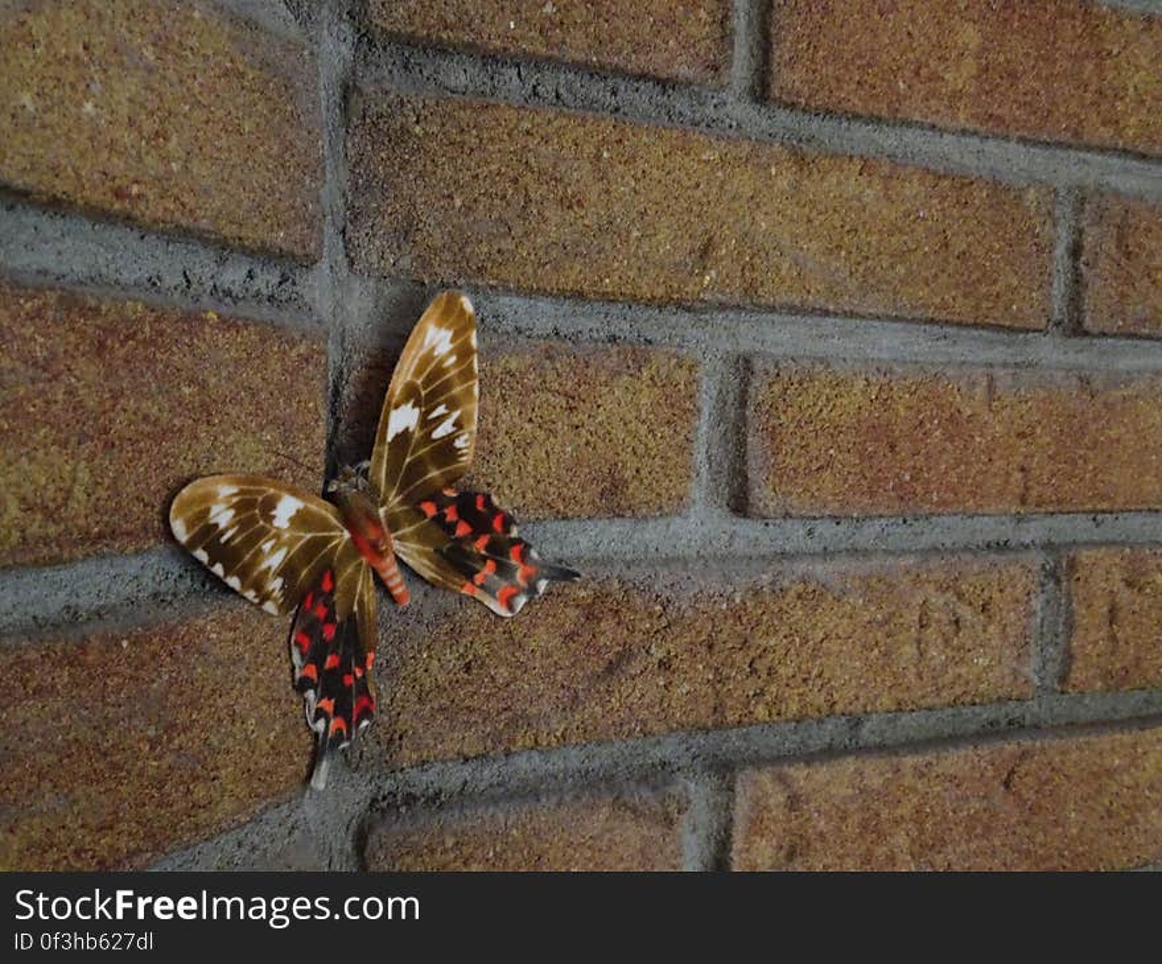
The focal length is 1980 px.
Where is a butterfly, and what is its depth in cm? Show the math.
Pixel: (371, 530)
Endpoints: (296, 688), (474, 316)
Apparent span = √((474 - 296)² + (688 - 316)²) = 412 px
Real span ≈ 11.5 cm
Distance from the camera = focal length × real span / apparent span = 1980 × 11.5 / 412 = 55.3 cm
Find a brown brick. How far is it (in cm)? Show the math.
Pixel: (682, 215)
Endpoints: (354, 178), (1046, 263)
Apparent span = √((1046 - 354)² + (263 - 178)²) = 697 px
Real span ≈ 20.7 cm
Distance from the camera = focal length × real span / apparent span = 1980 × 20.7 / 697 = 58.8 cm
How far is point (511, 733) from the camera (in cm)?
58.5
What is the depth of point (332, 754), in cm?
56.0
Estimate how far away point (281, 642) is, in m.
0.546
